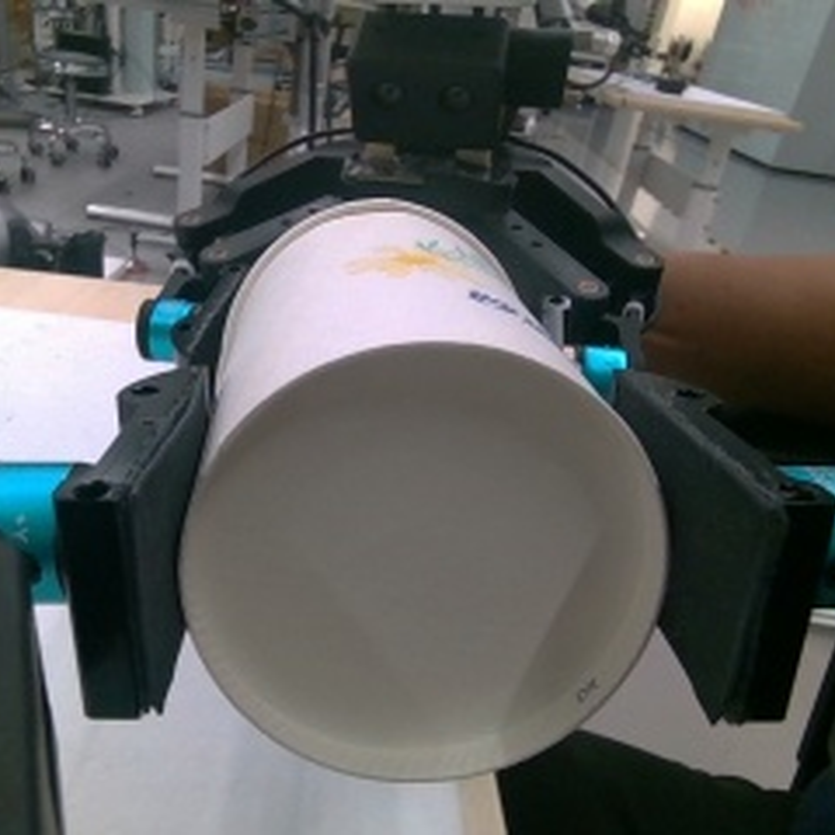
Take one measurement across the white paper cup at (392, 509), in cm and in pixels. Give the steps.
Real size ≈ 5.1 cm
Endpoints: (203, 659), (572, 369)
Apparent size = √((572 − 203)² + (659 − 369)²) = 469 px
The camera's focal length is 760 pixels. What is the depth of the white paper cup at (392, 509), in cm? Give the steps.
Distance from the camera = focal length × real size / apparent size = 760 × 5.1 / 469 = 8.3 cm
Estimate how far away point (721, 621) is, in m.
0.079
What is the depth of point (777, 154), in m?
5.058
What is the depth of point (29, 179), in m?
2.995
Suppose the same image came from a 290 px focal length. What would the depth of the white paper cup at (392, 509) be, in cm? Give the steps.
Distance from the camera = focal length × real size / apparent size = 290 × 5.1 / 469 = 3.2 cm
